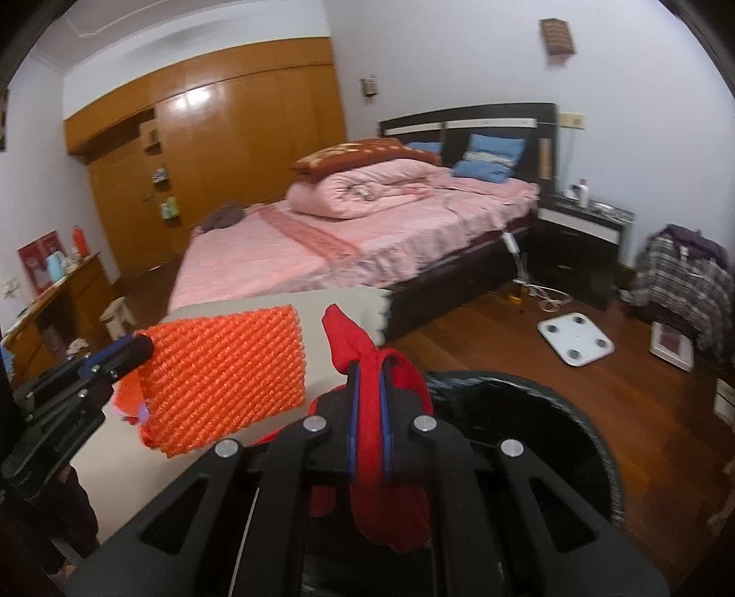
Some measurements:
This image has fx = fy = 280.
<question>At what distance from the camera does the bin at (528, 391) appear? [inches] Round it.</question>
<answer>11 in.</answer>
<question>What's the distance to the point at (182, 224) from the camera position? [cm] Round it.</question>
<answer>279 cm.</answer>
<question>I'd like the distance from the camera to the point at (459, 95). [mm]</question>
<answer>1624 mm.</answer>
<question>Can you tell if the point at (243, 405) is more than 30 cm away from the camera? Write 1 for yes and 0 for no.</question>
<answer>0</answer>
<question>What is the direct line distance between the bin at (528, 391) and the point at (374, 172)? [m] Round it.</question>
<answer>1.21 m.</answer>
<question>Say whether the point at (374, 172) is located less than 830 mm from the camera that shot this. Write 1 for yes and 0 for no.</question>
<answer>0</answer>
